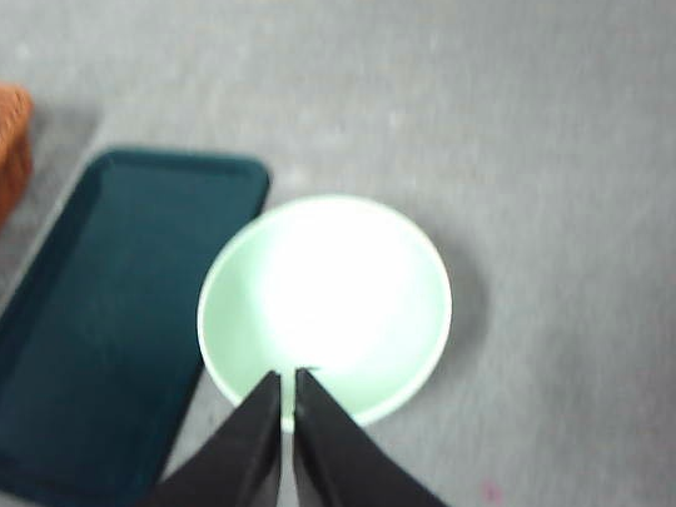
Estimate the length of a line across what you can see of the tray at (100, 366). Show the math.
True size ≈ 26.2 cm
Edge pixels: (30, 500), (162, 152)
Size in the image = √((162 − 30)² + (500 − 152)²) = 372 px
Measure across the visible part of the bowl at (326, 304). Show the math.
True size ≈ 13.6 cm
Edge pixels: (198, 324), (451, 300)
Size in the image = √((451 − 198)² + (324 − 300)²) = 254 px
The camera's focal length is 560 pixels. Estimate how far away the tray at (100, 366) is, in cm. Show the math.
Distance from the camera = focal length × true size ÷ size in the image = 560 × 26.2 ÷ 372 = 39.4 cm
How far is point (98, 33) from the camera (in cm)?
57.8
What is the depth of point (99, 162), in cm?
46.8
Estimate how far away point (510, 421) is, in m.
0.302
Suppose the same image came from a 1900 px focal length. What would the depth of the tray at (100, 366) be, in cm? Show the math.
Distance from the camera = focal length × true size ÷ size in the image = 1900 × 26.2 ÷ 372 = 133.8 cm
